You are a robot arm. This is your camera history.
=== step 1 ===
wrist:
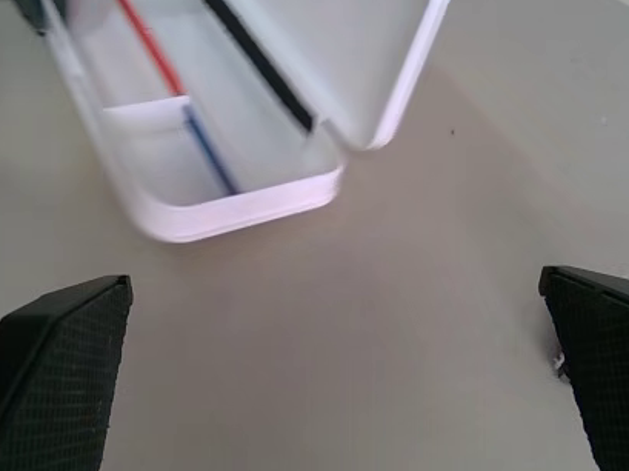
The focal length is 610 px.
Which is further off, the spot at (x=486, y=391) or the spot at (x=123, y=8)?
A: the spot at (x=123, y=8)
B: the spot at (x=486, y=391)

A

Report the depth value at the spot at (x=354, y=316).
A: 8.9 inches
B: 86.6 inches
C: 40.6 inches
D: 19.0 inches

A

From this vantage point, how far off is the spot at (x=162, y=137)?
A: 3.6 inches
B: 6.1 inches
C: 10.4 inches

C

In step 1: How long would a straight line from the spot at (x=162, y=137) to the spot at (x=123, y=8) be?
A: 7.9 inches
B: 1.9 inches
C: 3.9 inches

C

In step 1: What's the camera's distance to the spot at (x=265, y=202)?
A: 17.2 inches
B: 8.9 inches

B

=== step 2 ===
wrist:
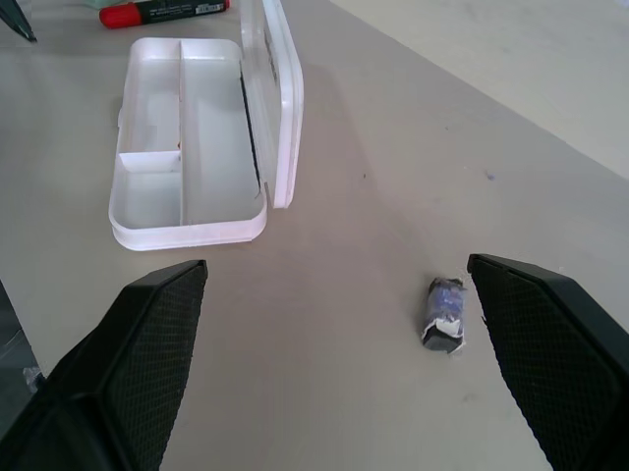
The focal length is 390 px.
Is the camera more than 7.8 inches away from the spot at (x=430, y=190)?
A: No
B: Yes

B

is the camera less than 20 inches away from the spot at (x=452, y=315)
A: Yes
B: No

A

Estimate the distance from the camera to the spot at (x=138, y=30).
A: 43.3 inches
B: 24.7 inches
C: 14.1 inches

C

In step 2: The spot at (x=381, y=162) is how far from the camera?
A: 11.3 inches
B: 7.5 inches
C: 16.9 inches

A

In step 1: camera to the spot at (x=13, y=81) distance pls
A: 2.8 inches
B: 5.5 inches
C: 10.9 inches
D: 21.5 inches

C

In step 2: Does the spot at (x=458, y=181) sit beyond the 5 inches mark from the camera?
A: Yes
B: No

A

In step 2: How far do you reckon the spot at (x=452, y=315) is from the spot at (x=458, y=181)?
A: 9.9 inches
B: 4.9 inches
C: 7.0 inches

B

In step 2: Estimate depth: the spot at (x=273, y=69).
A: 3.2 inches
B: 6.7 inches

B

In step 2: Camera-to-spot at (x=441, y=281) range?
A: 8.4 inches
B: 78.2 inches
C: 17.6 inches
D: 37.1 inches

A

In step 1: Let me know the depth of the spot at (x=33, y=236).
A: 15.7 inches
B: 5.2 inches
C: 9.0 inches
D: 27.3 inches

C

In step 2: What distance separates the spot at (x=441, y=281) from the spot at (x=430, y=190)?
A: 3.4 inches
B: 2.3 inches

A

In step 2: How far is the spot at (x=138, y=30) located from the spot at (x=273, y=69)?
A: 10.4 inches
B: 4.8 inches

A

